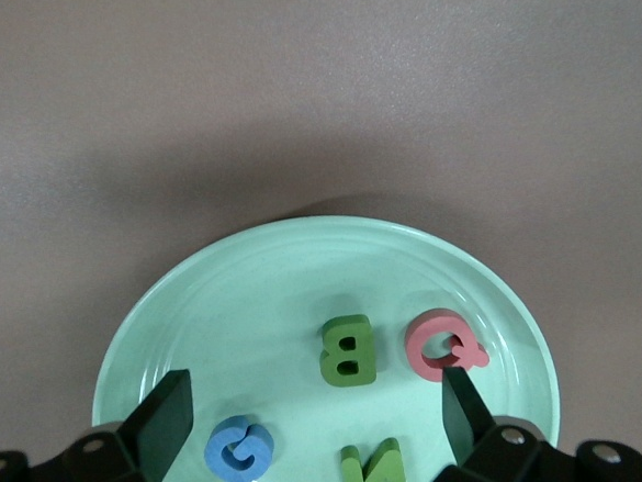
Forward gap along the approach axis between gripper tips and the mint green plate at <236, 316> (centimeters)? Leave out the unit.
2.8

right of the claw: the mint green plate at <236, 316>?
No.

